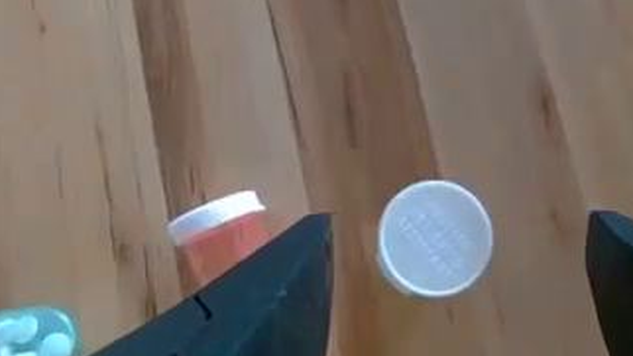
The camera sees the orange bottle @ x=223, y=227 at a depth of 19.8 centimeters.
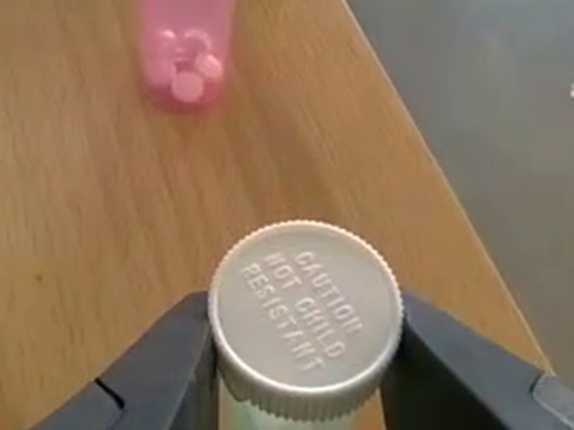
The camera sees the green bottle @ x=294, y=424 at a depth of 9.3 centimeters.
